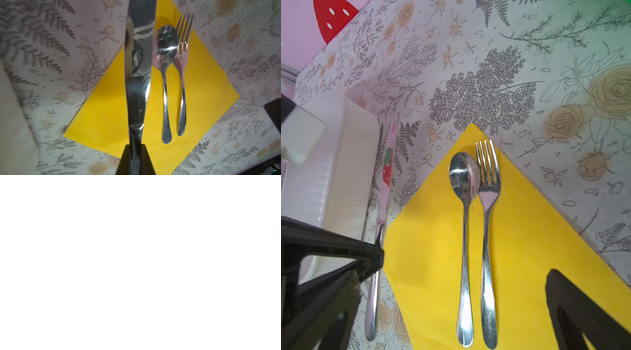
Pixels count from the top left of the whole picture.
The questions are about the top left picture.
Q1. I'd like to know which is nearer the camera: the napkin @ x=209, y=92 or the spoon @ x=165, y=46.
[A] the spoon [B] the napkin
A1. A

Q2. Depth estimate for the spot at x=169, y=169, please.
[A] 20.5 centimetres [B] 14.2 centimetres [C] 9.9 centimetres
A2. A

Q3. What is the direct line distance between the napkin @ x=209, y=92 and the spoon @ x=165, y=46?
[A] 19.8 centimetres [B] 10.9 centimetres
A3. B

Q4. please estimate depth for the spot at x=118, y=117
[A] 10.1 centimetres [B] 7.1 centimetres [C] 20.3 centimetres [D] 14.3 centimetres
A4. D

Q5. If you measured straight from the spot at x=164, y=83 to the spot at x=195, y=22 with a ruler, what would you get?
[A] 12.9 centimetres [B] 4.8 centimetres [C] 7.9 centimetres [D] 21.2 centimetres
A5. C

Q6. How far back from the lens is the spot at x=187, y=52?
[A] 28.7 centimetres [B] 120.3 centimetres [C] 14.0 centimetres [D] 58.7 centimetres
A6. C

